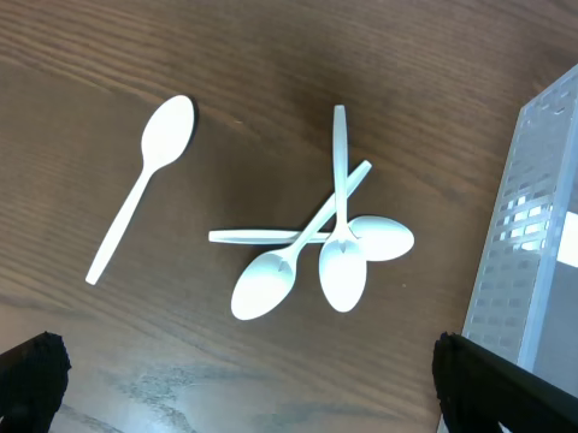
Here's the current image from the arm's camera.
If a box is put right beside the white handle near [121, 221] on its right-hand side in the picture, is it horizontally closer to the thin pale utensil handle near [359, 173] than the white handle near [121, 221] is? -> Yes
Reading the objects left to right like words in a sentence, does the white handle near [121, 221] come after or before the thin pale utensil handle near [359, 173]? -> Before
